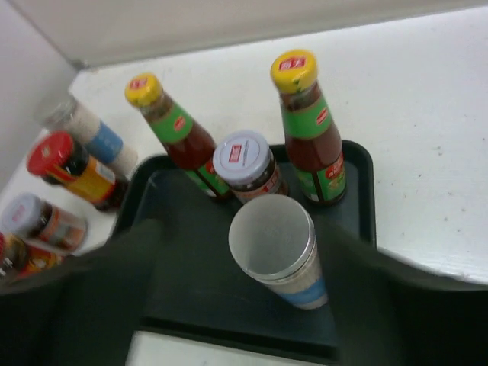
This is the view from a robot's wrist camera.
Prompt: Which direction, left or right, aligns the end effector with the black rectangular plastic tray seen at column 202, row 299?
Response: left

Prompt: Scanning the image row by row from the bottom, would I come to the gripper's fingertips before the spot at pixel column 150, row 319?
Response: no

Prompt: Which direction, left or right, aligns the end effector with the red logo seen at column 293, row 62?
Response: right

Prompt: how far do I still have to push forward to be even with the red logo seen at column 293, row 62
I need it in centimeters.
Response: approximately 11.8 centimeters

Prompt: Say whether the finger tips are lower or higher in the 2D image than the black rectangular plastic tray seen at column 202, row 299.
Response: higher

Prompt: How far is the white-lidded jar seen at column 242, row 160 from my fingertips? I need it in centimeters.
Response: approximately 16.1 centimeters

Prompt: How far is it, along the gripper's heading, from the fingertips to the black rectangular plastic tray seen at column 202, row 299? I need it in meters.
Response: approximately 0.042 meters

